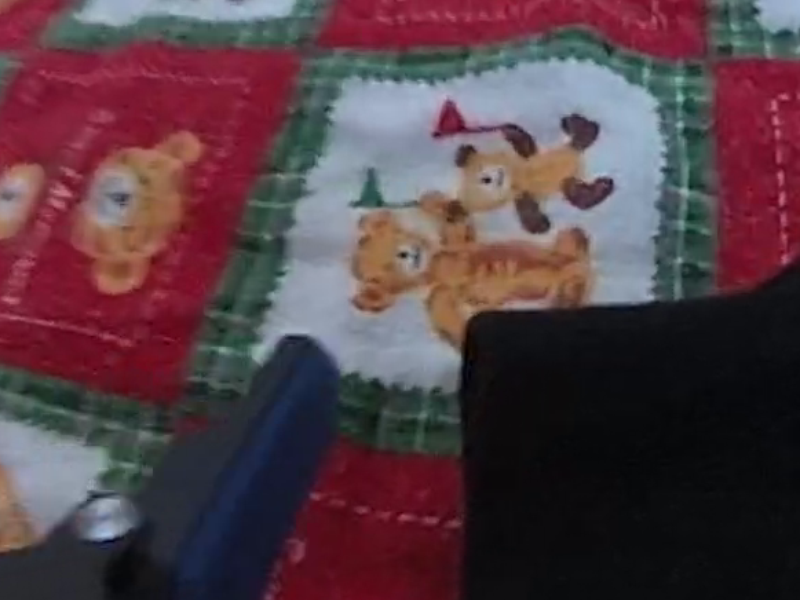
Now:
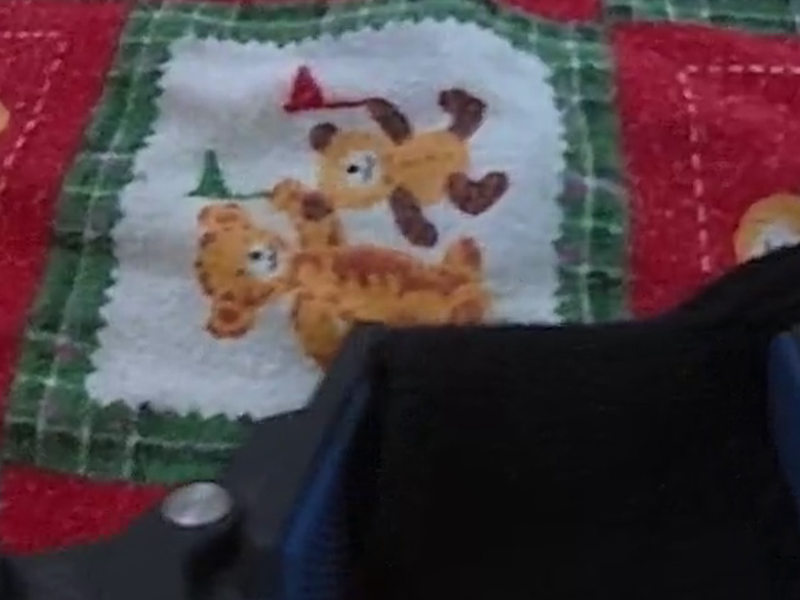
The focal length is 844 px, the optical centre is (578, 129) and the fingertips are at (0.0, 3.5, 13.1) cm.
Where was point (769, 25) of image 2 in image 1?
out of view
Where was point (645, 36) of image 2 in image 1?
[743, 71]
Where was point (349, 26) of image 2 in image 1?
[488, 67]
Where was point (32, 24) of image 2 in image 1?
[221, 71]
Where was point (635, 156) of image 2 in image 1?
[726, 172]
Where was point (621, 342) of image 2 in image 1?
[684, 317]
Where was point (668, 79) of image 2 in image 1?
[760, 108]
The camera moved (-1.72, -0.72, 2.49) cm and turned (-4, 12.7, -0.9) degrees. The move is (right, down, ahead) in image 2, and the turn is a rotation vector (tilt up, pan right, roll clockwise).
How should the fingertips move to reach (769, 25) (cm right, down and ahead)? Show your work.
Match in image 1: out of view, so can't triangulate
Estimated depth ≈ 16.4 cm
Right of the camera = (x − centre x) × depth ÷ focal length = (769 − 578) × 16.4 ÷ 844 = 3.7 cm
Down from the camera = (y − centre y) × depth ÷ focal length = (25 − 129) × 16.4 ÷ 844 = -2.0 cm
From the fingertips = (right, down, depth) − fingertips = (3.7, -2.0, 16.4) − (0.0, 3.5, 13.1) = (3.7, -5.5, 3.3) cm
Between the fingers? no
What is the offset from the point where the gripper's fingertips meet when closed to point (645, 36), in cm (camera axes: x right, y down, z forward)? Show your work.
Match in image 1: (743, 71)
Lens distortion: small
Without the rotation = (743, 71) rotated by (4, -12.7, 0.9) degrees = (556, 14)
Shift in x = 556 − 645 = -89 px
Pixels from centre = 556 − 578 = -22 px
Depth = (focal length × move right − pixels from centre × move ahead) ÷ shift = (844 × (-1.72) − (-22) × 2.49) ÷ (-89) = (-1451.68 − (-54.78)) ÷ (-89) = -1396.9 ÷ (-89) = 15.7 cm
Right of the camera = (x − centre x) × depth ÷ focal length = (645 − 578) × 15.7 ÷ 844 = 1.2 cm
Down from the camera = (y − centre y) × depth ÷ focal length = (36 − 129) × 15.7 ÷ 844 = -1.7 cm
From the fingertips = (right, down, depth) − fingertips = (1.2, -1.7, 15.7) − (0.0, 3.5, 13.1) = (1.2, -5.2, 2.6) cm
Between the fingers? no
